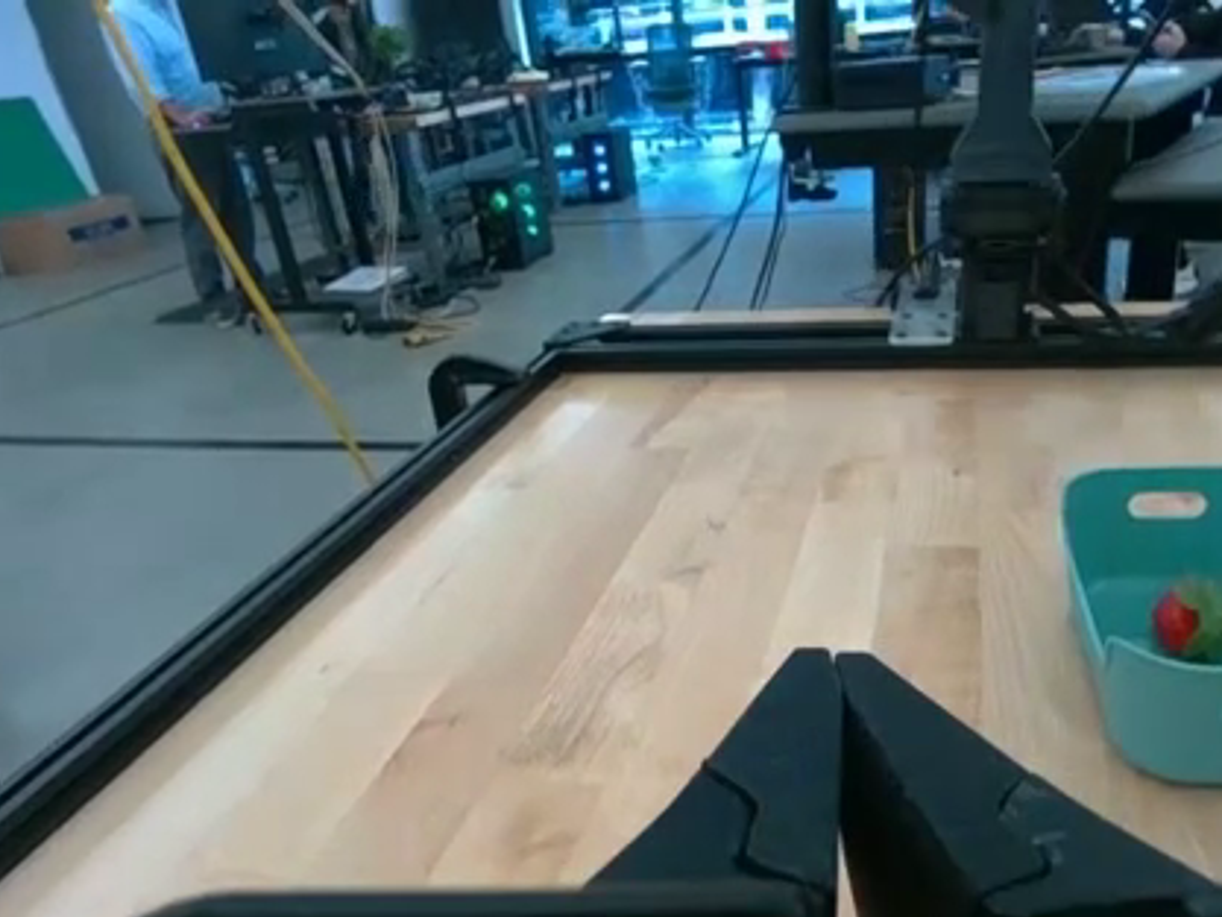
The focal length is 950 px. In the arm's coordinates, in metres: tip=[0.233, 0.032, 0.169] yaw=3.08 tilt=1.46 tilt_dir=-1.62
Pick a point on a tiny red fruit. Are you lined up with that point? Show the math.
Tiny red fruit: at (1182, 619)
Going straight down, the gripper lands: below the picture
Error right in the picture ≈ 0.155 m
Error up in the picture ≈ 0.248 m
Picture right, in the arm's axes = (cos(yaw), sin(yaw)) = (cos(3.08), sin(3.08)) = (-0.998, 0.062)
Picture up, in the arm's axes = (-sin(yaw), cos(yaw)) = (-0.062, -0.998)
Move = error right × picture right + error up × picture up = 0.155 × (-0.998, 0.062) + 0.248 × (-0.062, -0.998) = (-0.170, -0.238) m
Goal = tip + move = (0.233, 0.032) + (-0.170, -0.238) = (0.063, -0.206) m
Length of the move = √((-0.170)² + (-0.238)²) = 0.292 m
Lined up (within 0.02 m)? 0.292 ≥ 0.02, so no
